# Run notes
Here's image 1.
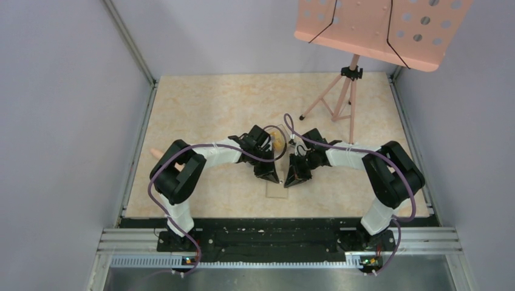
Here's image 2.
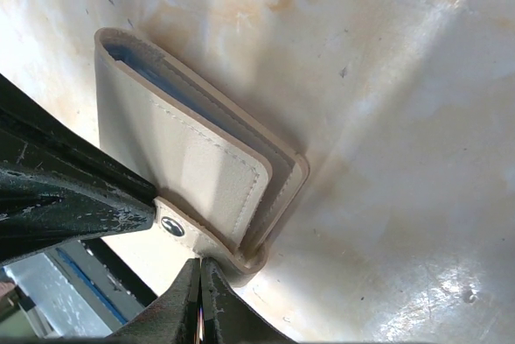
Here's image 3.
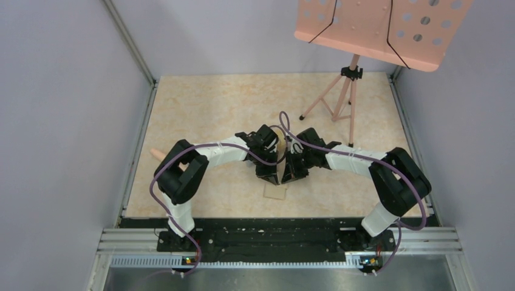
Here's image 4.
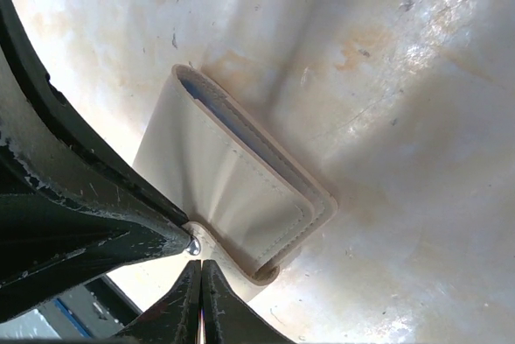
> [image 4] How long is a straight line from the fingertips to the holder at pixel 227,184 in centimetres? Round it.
3
